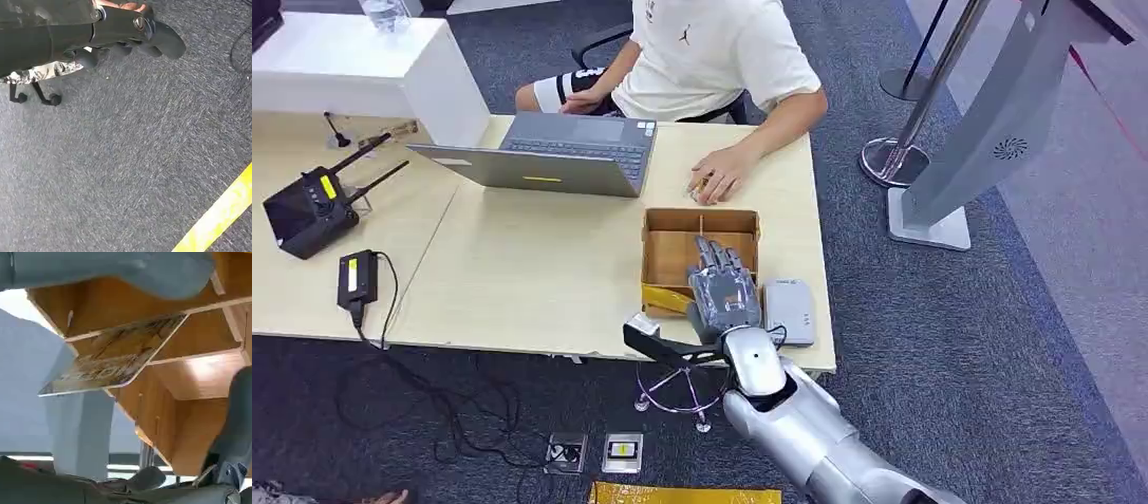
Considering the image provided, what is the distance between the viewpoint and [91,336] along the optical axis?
0.681 ft

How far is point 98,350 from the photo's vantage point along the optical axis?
0.598 feet

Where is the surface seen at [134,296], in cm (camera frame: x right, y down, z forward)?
(0.5, -4.2, 19.4)

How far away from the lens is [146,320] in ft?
0.599

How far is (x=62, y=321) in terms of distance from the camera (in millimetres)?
217

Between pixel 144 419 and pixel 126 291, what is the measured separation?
0.102 metres

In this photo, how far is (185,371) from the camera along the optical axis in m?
0.271

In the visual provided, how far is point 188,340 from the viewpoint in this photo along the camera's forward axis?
192mm

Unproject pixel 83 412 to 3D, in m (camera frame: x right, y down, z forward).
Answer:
(-0.143, 0.123, 1.318)

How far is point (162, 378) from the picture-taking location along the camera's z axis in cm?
28.7

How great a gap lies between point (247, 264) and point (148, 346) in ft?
0.182

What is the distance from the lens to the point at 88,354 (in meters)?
0.185

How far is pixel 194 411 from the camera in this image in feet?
0.951

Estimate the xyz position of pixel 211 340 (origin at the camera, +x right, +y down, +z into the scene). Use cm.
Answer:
(4.3, -1.9, 18.2)
